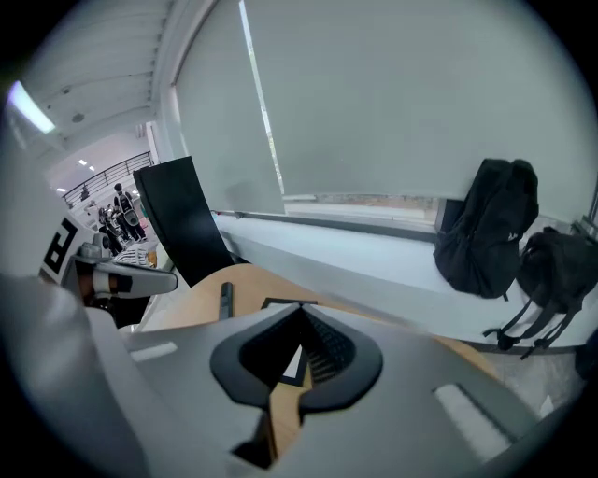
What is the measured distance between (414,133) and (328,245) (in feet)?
1.95

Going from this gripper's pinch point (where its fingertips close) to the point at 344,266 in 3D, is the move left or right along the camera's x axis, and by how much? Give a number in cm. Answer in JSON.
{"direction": "right", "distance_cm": 18.7}

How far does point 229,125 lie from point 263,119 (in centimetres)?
37.5

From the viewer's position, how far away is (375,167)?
1.578 ft

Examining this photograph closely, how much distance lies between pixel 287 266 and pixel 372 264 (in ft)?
1.52

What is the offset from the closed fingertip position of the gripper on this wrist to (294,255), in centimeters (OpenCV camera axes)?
(-2.2, 4.5, 60.1)

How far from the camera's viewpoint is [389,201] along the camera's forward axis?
60.0 cm

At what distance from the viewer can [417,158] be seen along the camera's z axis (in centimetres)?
37.3

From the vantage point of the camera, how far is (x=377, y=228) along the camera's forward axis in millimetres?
684

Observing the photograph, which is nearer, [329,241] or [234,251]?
[329,241]

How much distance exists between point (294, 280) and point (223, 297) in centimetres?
48.0

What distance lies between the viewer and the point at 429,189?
1.301ft

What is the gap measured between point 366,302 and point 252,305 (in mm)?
475

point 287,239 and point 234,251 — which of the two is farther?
point 234,251

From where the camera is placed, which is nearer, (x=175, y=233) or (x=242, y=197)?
(x=175, y=233)

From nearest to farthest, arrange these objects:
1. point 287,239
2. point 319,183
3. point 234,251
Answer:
point 319,183, point 287,239, point 234,251

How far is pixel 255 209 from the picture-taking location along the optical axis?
1092mm

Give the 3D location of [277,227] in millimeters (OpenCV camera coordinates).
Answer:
(-167, -65, 1037)

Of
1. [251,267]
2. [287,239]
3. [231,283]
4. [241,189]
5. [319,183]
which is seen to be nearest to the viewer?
[231,283]

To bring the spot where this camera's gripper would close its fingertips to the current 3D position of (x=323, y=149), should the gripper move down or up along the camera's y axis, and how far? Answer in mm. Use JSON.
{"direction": "up", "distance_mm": 433}

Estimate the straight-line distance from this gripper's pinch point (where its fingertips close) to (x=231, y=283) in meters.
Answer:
0.46

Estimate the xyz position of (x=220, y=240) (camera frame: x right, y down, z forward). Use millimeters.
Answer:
(-618, 34, 1014)

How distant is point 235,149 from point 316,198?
705 millimetres

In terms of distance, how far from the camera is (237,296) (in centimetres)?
43.3

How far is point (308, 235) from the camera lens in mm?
839

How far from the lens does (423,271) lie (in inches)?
16.69

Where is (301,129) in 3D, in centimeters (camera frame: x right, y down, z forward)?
(0.4, -49.4, 56.2)
